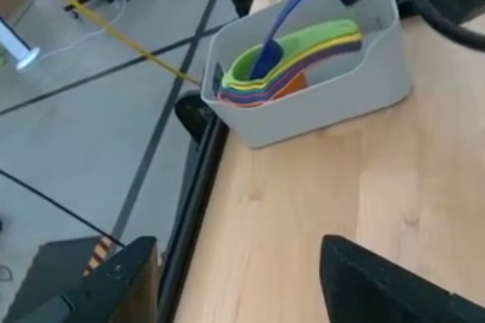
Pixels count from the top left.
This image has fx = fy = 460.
**Question:** From the wrist cam's point of view, where is the basket at (336, 81) relative to the gripper's aim, horizontally and vertically?
**Answer:** Slide 4.5 inches to the right and 0.1 inches up.

**Question:** Tell me the gap between the fingertips and the measuring cups at (287, 60).
**Answer:** 14.7 inches from the fingertips.

**Question:** By how much should the gripper move forward to bring its tips level with the basket at (336, 81)?
**Answer:** About 12.8 inches.

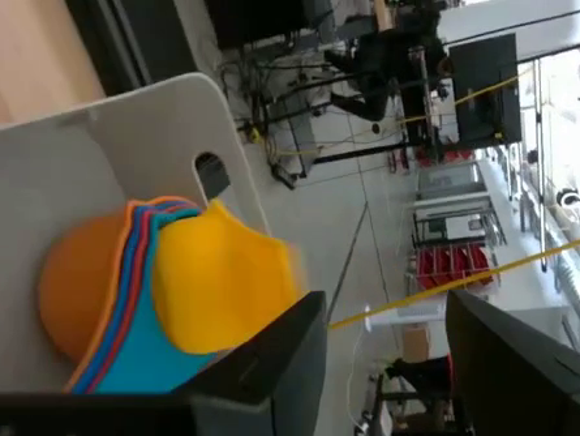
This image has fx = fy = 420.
**Question:** Tell me the gap between the fingertips and the yellow cup at (219, 280).
**Answer:** 3.7 inches from the fingertips.

